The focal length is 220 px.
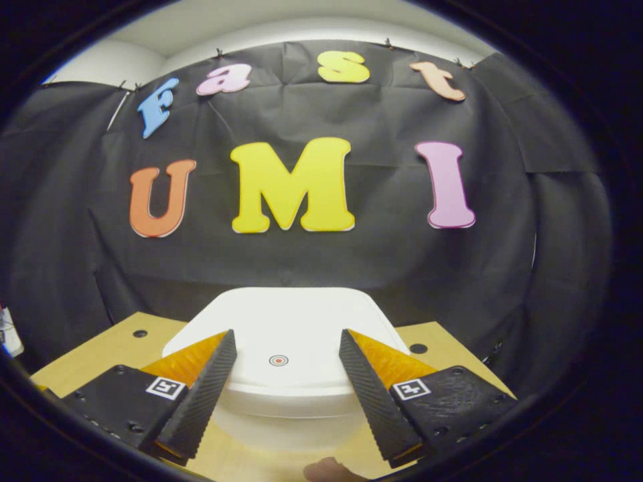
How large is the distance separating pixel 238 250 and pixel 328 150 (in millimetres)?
421

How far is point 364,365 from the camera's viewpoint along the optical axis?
0.328ft

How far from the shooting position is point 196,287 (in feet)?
1.907

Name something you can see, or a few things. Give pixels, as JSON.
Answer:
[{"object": "lid", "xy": [289, 327]}]

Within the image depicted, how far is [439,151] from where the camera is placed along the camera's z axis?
0.529 m

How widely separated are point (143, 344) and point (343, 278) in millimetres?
656

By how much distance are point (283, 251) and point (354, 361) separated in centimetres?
49.1

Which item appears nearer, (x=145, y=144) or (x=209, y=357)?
(x=209, y=357)

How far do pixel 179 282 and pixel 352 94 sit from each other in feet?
3.033

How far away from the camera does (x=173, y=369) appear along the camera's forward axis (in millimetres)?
72

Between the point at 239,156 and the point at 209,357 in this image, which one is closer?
the point at 209,357

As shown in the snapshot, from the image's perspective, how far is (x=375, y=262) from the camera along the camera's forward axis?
0.580 m

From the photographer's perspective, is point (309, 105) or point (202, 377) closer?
point (202, 377)

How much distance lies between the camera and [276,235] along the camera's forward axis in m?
0.584

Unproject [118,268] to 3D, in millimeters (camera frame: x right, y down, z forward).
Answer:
(-800, 116, 551)

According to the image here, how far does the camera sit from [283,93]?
0.554 meters

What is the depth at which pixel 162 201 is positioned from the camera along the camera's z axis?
565 millimetres

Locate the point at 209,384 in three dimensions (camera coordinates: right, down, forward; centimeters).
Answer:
(-5.5, 8.5, 7.4)
